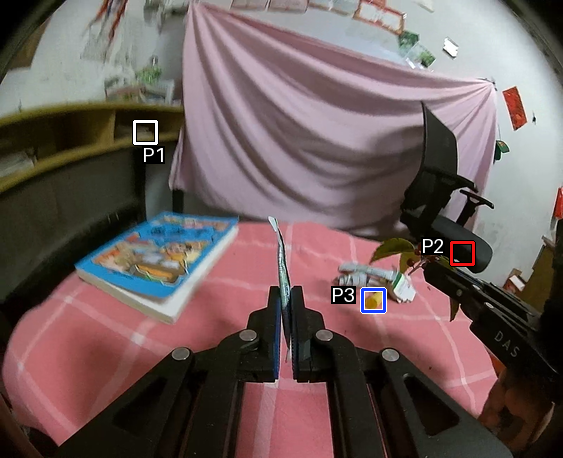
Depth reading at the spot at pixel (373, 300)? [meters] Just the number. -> 0.224
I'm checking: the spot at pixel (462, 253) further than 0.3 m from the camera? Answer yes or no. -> yes
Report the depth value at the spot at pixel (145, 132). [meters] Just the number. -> 0.671
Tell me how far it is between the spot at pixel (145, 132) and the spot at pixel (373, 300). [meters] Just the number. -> 0.940
